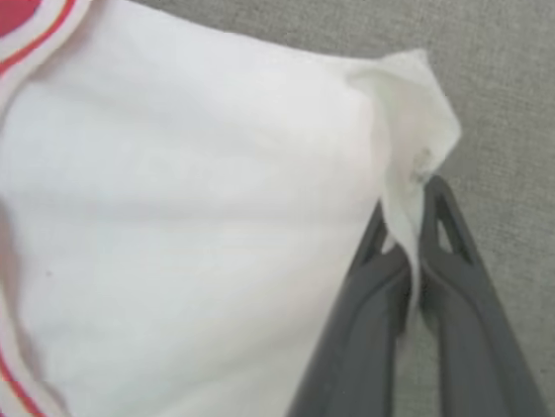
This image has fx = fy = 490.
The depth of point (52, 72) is 17.7 cm.
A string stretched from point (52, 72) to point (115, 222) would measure 5.4 cm.
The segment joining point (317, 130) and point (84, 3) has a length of 8.9 cm.
